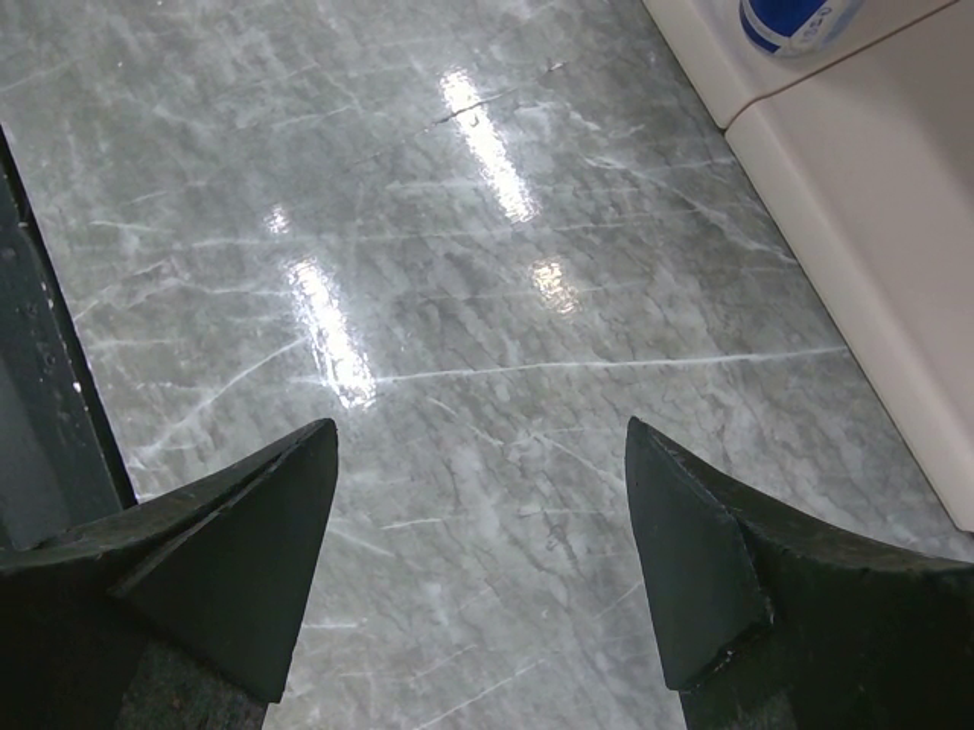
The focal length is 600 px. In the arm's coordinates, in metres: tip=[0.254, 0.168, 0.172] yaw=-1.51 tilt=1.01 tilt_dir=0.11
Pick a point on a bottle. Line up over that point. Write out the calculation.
Bottle: pixel (779, 26)
Going straight down, the gripper lands at: (514, 439)
Offset right in the picture ≈ 0.126 m
Offset up in the picture ≈ 0.191 m
Picture right, in the arm's axes = (cos(yaw), sin(yaw)) = (cos(-1.51), sin(-1.51)) = (0.061, -0.998)
Picture up, in the arm's axes = (-sin(yaw), cos(yaw)) = (0.998, 0.061)
Move = offset right · picture right + offset up · picture up = 0.126 · (0.061, -0.998) + 0.191 · (0.998, 0.061) = (0.198, -0.114) m
Target = tip + move = (0.254, 0.168) + (0.198, -0.114) = (0.452, 0.054) m
Length of the move = √(0.198² + (-0.114)²) = 0.228 m
Lined up to begin with (within 0.02 m)? 0.228 ≥ 0.02, so no
